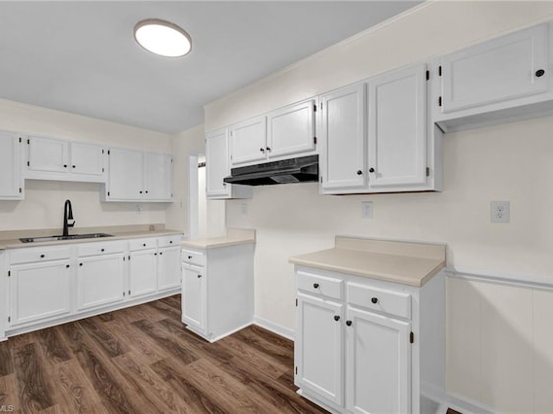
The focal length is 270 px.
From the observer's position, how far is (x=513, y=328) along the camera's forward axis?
152 cm

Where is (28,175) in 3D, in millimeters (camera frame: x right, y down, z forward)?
(-2792, -357, 3158)

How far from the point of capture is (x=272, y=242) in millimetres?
2815

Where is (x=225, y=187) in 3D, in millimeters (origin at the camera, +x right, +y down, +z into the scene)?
(-536, -210, 2894)

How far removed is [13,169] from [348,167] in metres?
3.56

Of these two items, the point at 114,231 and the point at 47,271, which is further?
the point at 114,231

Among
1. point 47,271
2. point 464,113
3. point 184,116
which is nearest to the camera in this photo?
point 464,113

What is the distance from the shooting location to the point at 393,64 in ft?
6.04

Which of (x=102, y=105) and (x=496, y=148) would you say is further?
(x=102, y=105)

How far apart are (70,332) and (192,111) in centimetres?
283

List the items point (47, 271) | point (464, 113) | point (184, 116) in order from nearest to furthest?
point (464, 113)
point (47, 271)
point (184, 116)

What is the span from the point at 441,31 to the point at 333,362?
2.12m

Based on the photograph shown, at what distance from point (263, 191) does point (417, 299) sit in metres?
1.89

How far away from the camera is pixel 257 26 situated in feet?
6.30

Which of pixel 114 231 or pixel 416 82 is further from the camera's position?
pixel 114 231

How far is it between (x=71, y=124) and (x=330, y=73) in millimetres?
3424

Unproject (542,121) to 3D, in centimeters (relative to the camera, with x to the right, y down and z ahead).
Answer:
(142, -45, 143)

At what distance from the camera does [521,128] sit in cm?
149

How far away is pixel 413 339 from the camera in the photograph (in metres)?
1.33

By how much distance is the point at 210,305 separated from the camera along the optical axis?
261 cm

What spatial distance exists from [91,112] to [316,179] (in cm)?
322

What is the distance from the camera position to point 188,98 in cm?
314

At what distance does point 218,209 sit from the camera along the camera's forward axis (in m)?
3.54
